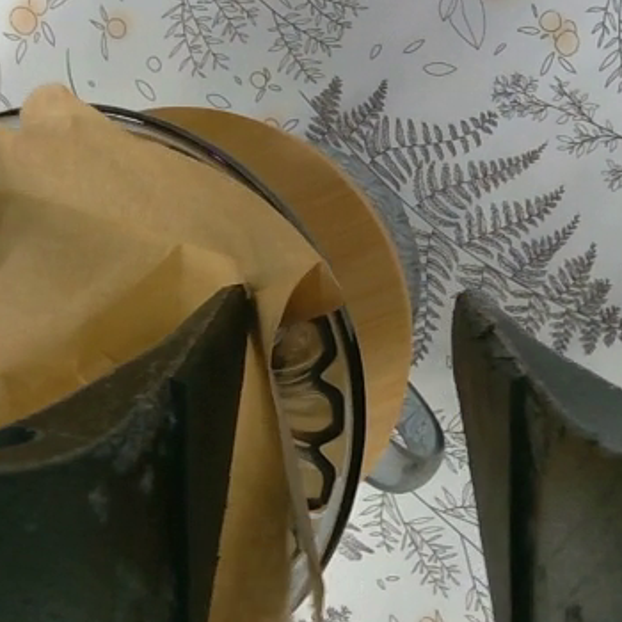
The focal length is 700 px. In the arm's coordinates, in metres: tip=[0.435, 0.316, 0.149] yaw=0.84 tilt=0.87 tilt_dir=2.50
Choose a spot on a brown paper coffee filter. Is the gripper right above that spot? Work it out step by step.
Brown paper coffee filter: at (89, 237)
Going straight down, the gripper lands at: (347, 304)
Gap right in the picture ≈ -0.050 m
Gap up in the picture ≈ 0.015 m
Picture right, in the arm's axes = (cos(yaw), sin(yaw)) = (cos(0.84), sin(0.84)) = (0.667, 0.745)
Picture up, in the arm's axes = (-sin(yaw), cos(yaw)) = (-0.745, 0.667)
Move = gap right × picture right + gap up × picture up = -0.050 × (0.667, 0.745) + 0.015 × (-0.745, 0.667) = (-0.045, -0.027) m
Target = tip + move = (0.435, 0.316) + (-0.045, -0.027) = (0.390, 0.289) m
Length of the move = √((-0.045)² + (-0.027)²) = 0.052 m
Lined up (within 0.02 m)? 0.052 ≥ 0.02, so no
